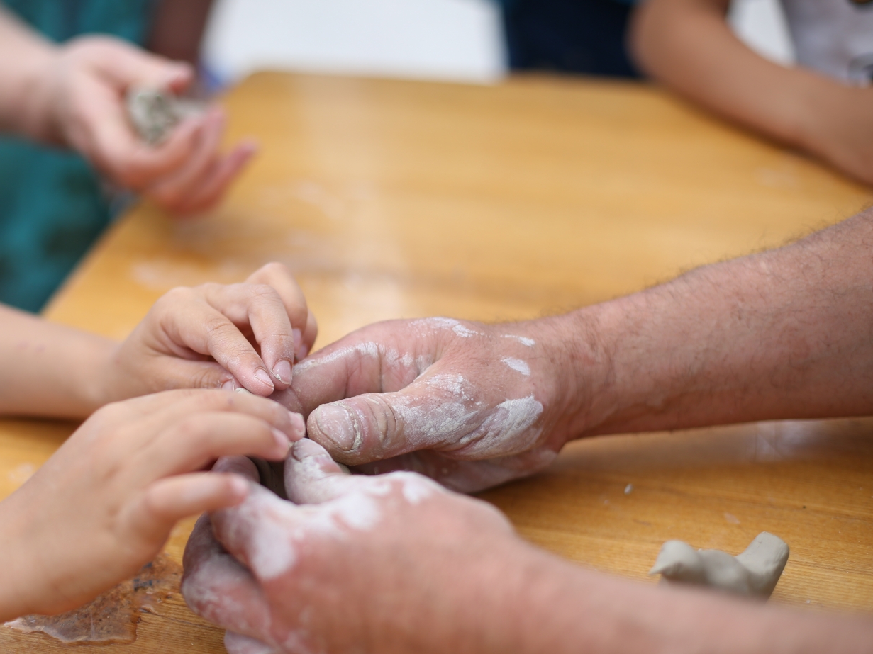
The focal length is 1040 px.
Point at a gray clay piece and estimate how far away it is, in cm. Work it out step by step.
Pixel: (725, 566)
Endpoints: (652, 567), (783, 567)
Size in the image = 783 − 652 = 131 px
Actual size ≈ 4.5 cm
Distance from the camera = focal length × actual size ÷ size in the image = 1040 × 4.5 ÷ 131 = 35.7 cm
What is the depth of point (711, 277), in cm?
45.0
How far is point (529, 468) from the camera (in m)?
0.423
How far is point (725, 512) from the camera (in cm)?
41.1
